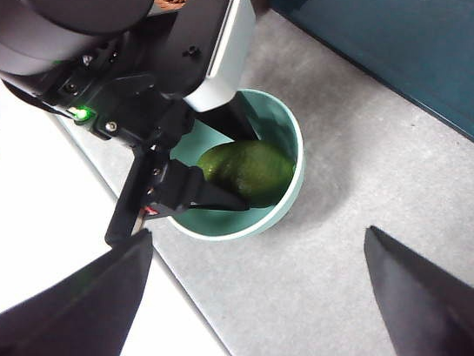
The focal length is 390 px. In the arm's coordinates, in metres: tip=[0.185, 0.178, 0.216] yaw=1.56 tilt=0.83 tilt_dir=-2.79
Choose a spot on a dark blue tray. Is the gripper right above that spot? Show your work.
Dark blue tray: at (425, 25)
Where the gripper would land: (350, 281)
Error right in the image ≈ 0.080 m
Error up in the image ≈ 0.204 m
Image right, in the arm's axes = (cos(yaw), sin(yaw)) = (cos(1.56), sin(1.56)) = (0.011, 1.000)
Image up, in the arm's axes = (-sin(yaw), cos(yaw)) = (-1.000, 0.011)
Move = error right × image right + error up × image up = 0.080 × (0.011, 1.000) + 0.204 × (-1.000, 0.011) = (-0.203, 0.082) m
Target = tip + move = (0.185, 0.178) + (-0.203, 0.082) = (-0.018, 0.260) m
Distance to move = √((-0.203)² + 0.082²) = 0.219 m
Lined up (within 0.02 m)? 0.219 ≥ 0.02, so no
